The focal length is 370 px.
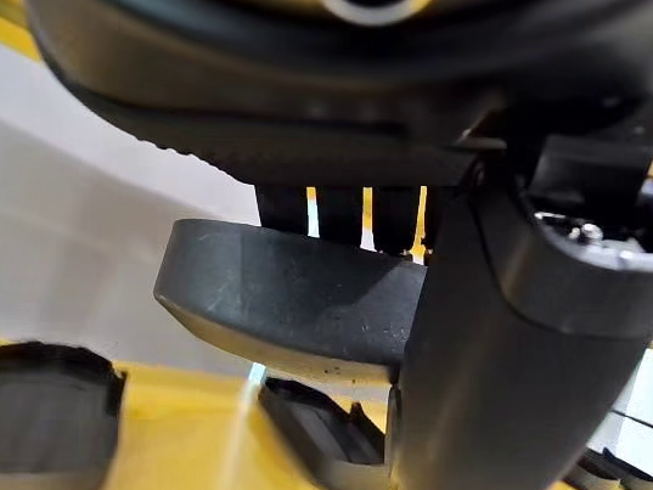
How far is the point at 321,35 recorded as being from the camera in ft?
0.158

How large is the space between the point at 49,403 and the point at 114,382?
0.060 m

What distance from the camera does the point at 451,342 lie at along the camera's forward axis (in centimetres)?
6.4

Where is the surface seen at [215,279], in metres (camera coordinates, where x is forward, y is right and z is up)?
(0.094, -0.027, -0.009)

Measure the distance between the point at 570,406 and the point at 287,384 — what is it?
50.3cm

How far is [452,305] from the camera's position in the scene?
2.49 inches

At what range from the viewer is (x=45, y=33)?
0.177 ft

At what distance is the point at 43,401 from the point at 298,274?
1.072ft

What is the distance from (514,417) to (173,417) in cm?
39.9

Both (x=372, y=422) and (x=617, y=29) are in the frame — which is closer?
(x=617, y=29)

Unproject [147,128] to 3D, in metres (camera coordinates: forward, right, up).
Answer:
(0.064, -0.029, 0.019)

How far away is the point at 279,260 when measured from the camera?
9.5cm

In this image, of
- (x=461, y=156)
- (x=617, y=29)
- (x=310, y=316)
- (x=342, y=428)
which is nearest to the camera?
(x=617, y=29)

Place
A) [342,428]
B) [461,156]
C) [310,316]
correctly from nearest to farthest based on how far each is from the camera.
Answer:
[461,156], [310,316], [342,428]

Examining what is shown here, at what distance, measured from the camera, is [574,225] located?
5.3 cm

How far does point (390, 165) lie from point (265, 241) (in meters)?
0.043

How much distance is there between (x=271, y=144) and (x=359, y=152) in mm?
14

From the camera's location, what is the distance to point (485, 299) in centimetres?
5.8

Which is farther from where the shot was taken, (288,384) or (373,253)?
(288,384)

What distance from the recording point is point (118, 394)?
0.351 metres

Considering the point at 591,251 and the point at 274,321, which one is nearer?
the point at 591,251

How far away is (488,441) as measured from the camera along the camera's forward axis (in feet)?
0.216

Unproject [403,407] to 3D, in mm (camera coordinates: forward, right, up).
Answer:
(79, 17, -36)
